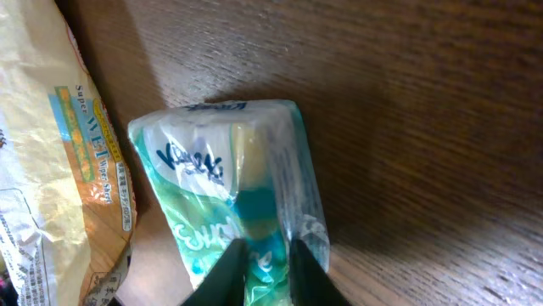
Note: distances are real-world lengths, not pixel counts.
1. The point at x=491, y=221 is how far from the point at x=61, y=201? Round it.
Close to 19 cm.
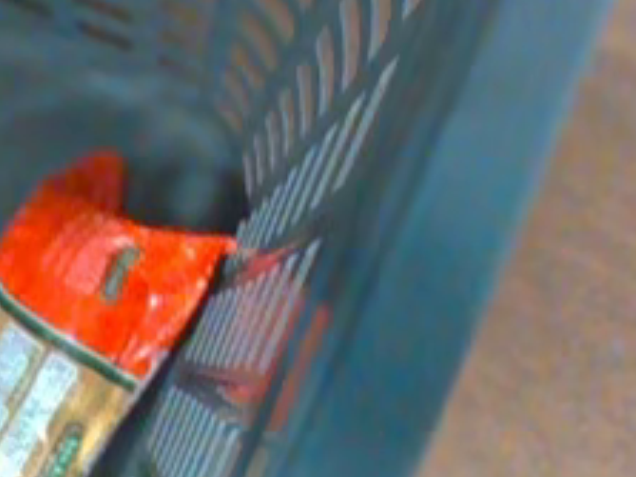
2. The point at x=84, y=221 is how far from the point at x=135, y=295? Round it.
Close to 3 cm.
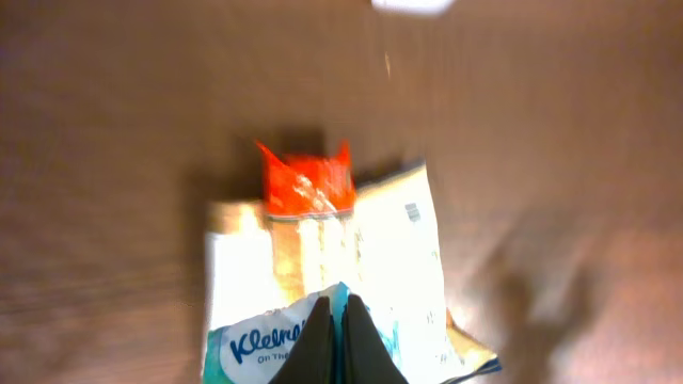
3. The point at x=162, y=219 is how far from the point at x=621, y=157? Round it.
Close to 56 cm.
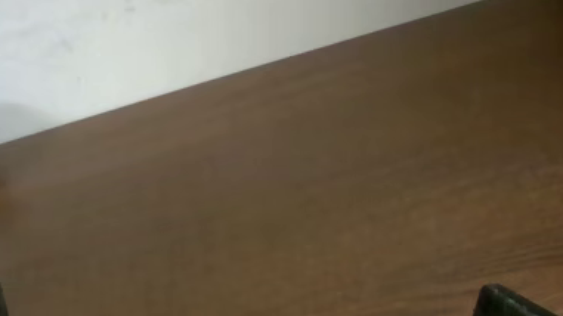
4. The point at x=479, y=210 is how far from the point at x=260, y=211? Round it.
Close to 16 cm.
